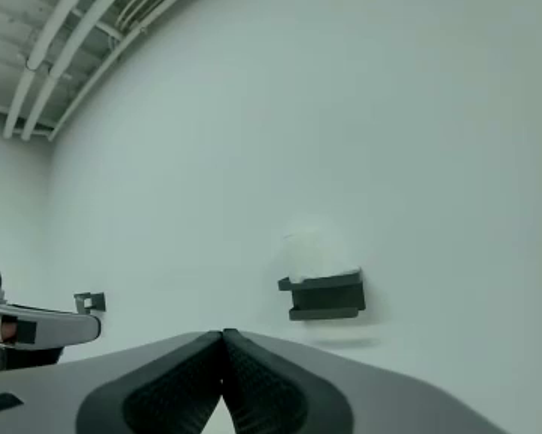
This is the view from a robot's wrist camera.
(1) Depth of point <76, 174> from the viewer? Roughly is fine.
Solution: It's 117 centimetres away.
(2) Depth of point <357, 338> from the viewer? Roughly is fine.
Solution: It's 48 centimetres away.
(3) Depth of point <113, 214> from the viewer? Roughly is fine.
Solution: It's 90 centimetres away.
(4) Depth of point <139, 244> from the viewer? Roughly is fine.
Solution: It's 80 centimetres away.
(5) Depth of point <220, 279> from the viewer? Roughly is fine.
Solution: It's 64 centimetres away.
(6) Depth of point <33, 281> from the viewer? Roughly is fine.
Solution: It's 118 centimetres away.
